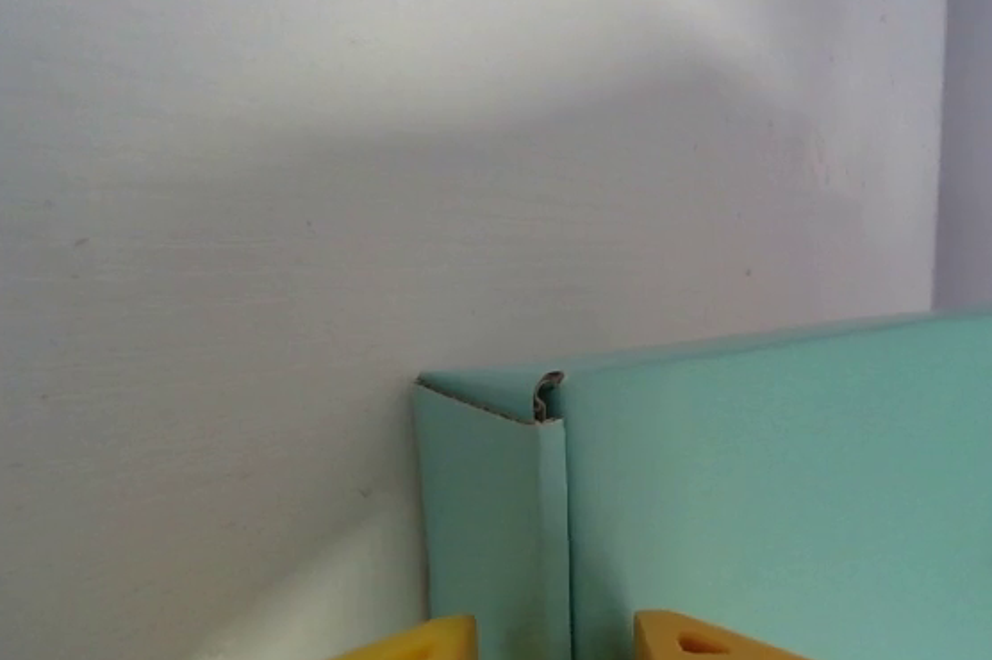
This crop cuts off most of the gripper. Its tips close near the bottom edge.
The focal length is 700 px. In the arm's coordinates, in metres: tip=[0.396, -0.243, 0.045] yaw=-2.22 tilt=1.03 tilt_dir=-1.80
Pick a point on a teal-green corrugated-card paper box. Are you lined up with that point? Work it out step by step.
Teal-green corrugated-card paper box: pixel (825, 493)
Going straight down, the gripper lands at: (554, 650)
Offset right in the picture ≈ 0.044 m
Offset up in the picture ≈ 0.015 m
Picture right, in the arm's axes = (cos(yaw), sin(yaw)) = (cos(-2.22), sin(-2.22)) = (-0.605, -0.797)
Picture up, in the arm's axes = (-sin(yaw), cos(yaw)) = (0.797, -0.605)
Move = offset right * picture right + offset up * picture up = 0.044 * (-0.605, -0.797) + 0.015 * (0.797, -0.605) = (-0.015, -0.044) m
Goal = tip + move = (0.396, -0.243) + (-0.015, -0.044) = (0.381, -0.287) m
Distance to move = sqrt((-0.015)^2 + (-0.044)^2) = 0.046 m
Lined up (within 0.02 m)? 0.046 >= 0.02, so no
